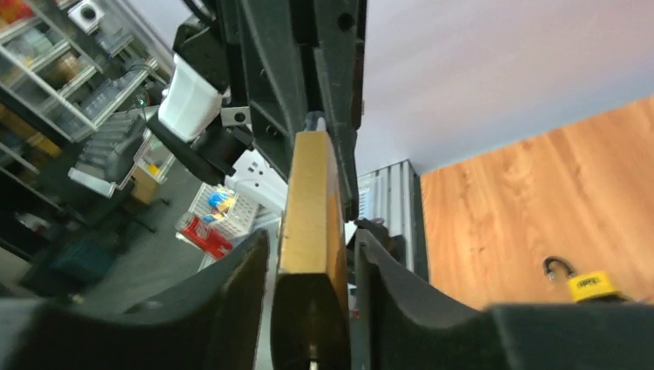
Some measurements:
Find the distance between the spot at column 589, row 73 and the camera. 64.5 cm
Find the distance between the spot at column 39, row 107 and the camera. 381.7 cm
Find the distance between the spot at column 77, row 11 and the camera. 63.0 cm
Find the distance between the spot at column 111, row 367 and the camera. 5.0 cm
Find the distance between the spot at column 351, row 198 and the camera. 14.0 cm
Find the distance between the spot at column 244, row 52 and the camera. 17.4 cm
